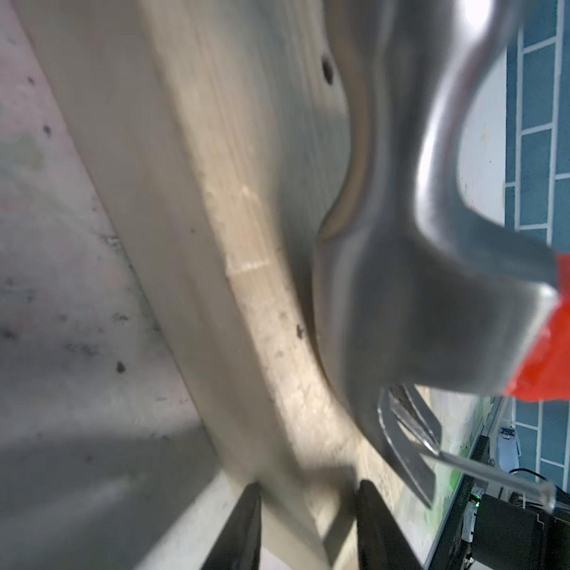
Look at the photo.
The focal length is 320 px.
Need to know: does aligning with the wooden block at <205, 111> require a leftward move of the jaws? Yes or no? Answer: Yes.
